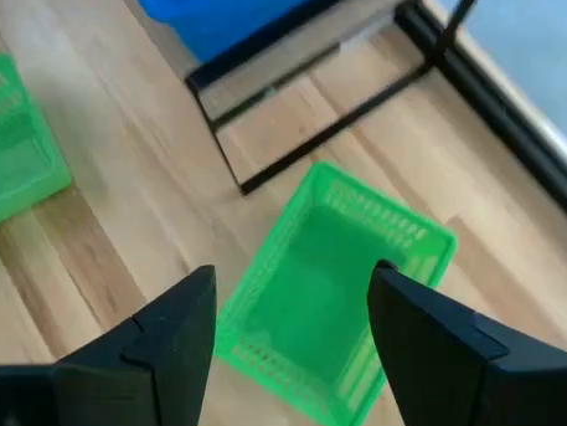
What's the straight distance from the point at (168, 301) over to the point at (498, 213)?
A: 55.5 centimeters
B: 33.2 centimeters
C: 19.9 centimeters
B

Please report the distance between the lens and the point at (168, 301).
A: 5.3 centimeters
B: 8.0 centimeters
B

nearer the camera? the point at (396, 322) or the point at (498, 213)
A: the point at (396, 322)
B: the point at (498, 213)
A

